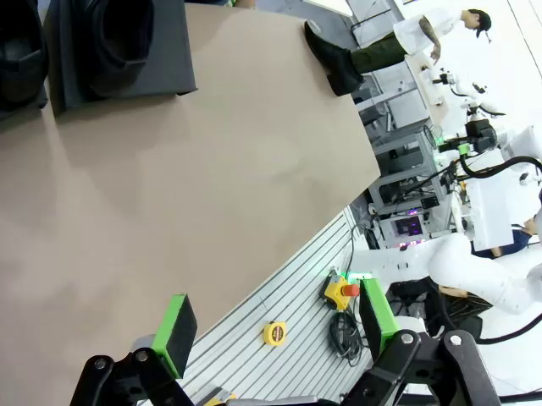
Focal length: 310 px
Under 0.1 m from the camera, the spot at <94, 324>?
No
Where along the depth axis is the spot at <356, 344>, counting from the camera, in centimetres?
Around 91.2 cm
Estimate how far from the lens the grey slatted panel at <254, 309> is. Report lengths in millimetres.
Around 709 mm
